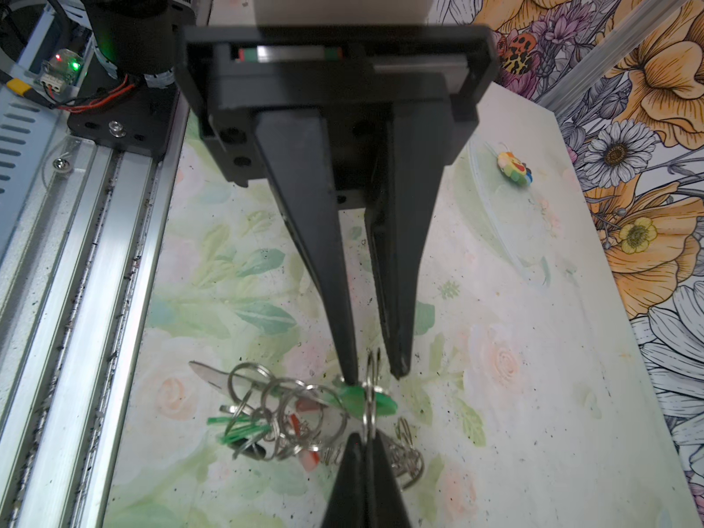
From the viewpoint of this photo, the surface at (498, 203) is 18.7 inches away.
The Euclidean distance from the surface at (35, 100) to the surface at (279, 483) measures 13.9 inches.
Seen from the camera, the surface at (167, 370) lies at a depth of 9.1 inches.
Out of the surface at (180, 306) and the surface at (527, 298), closest to the camera is the surface at (180, 306).
The surface at (180, 306) and the surface at (527, 298) are 17.0 inches apart.
The surface at (279, 483) sits 8.9 inches from the camera.
Of the surface at (35, 100) and the surface at (556, 228), the one in front from the camera's view is the surface at (35, 100).
From the surface at (556, 228) to the surface at (167, 370) it is 23.6 inches.
